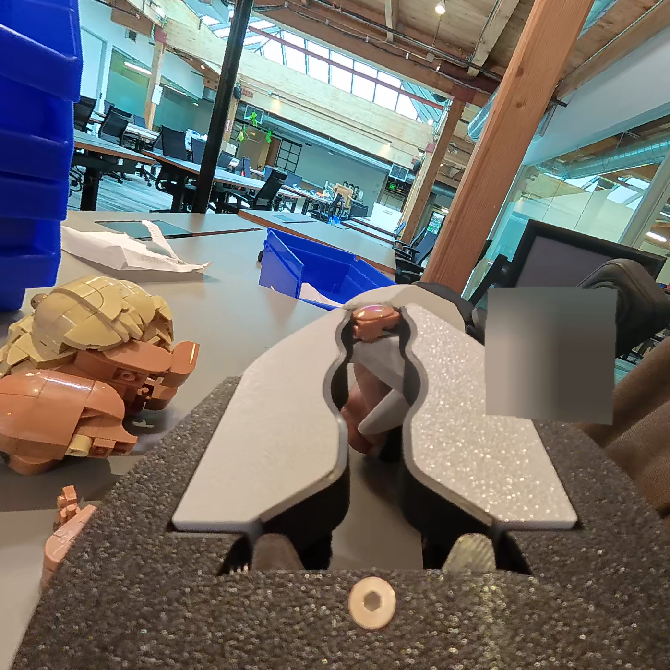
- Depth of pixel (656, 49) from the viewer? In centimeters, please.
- 286 centimeters
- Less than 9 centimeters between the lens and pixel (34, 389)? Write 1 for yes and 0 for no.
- 0
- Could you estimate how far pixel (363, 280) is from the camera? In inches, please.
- 33 inches
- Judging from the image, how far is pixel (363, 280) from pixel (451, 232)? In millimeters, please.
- 915 millimeters
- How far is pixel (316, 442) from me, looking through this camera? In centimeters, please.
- 8 centimeters
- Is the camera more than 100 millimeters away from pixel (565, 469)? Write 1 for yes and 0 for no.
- 0
